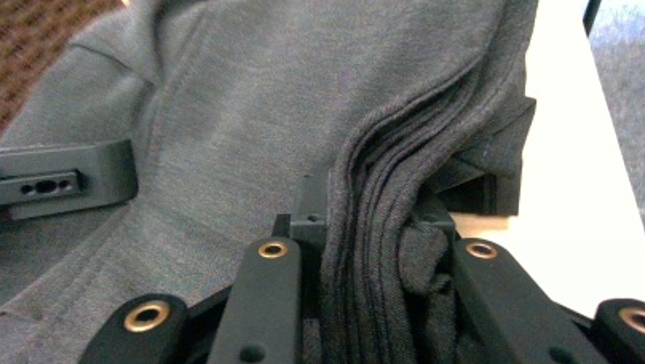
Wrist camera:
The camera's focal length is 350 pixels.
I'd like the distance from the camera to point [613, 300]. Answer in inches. approximately 2.4 in
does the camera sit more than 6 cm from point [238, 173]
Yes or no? yes
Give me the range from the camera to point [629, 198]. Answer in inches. approximately 5.7 in
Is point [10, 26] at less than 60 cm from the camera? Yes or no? yes
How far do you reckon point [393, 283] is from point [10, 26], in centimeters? approximately 33.3 cm
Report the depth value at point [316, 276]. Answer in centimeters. approximately 7.8 cm
